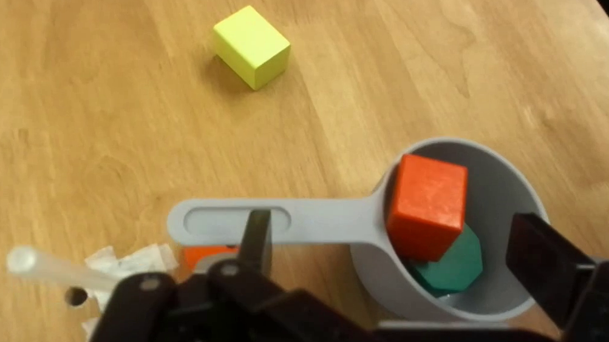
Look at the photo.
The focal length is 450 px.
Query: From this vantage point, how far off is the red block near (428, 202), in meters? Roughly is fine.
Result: 0.18 m
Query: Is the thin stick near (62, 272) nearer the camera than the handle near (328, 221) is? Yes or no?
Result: yes
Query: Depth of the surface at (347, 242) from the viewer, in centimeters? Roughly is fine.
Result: 18 cm
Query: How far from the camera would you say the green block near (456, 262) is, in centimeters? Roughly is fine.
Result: 20 cm
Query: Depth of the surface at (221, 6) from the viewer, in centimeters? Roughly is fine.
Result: 28 cm
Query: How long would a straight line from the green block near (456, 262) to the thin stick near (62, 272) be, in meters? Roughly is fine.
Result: 0.16 m
